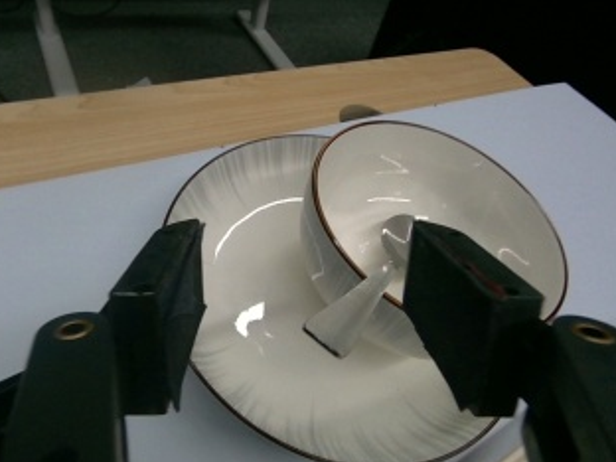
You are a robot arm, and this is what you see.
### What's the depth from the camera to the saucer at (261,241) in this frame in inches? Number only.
9

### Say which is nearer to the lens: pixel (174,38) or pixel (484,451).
pixel (484,451)

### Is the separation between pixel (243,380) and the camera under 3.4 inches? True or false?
false

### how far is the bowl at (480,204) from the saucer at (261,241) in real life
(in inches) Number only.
4

